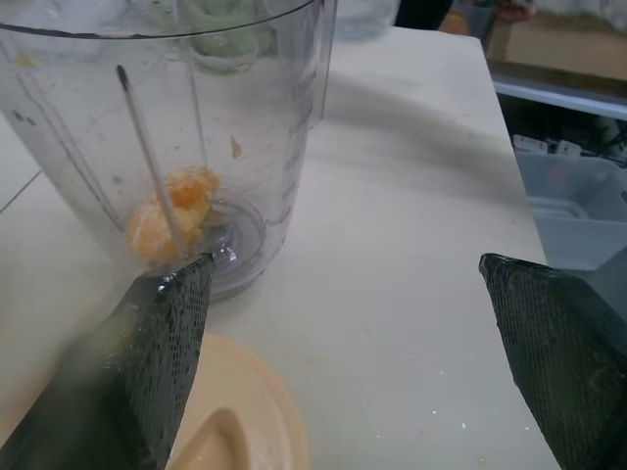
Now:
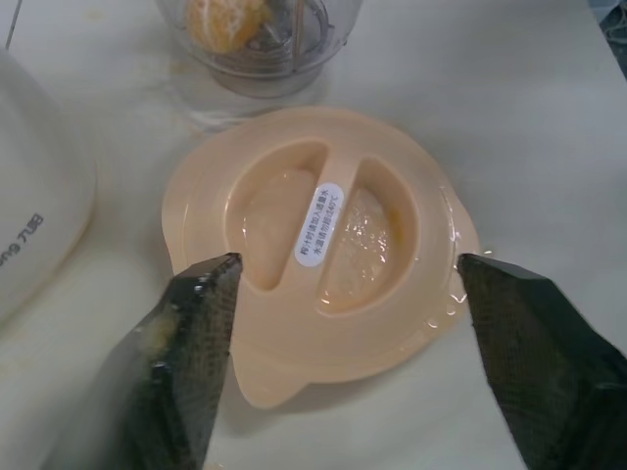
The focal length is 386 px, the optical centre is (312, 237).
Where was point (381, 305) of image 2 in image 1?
out of view
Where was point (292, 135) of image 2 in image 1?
hidden
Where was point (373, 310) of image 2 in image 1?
out of view
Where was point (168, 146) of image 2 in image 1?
[77, 333]
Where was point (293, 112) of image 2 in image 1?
hidden
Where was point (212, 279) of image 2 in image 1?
on the gripper
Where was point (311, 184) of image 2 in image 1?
hidden
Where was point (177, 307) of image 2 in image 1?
on the gripper
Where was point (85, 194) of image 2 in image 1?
out of view
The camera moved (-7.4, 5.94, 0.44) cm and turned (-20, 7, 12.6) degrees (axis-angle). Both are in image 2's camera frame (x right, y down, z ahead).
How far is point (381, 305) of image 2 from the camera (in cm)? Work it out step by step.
Same point in image 1: out of view, so can't triangulate
Estimated depth ~ 15.7 cm
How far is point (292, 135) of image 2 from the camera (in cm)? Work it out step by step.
Same point in image 1: hidden, so can't triangulate
Estimated depth ~ 18.1 cm
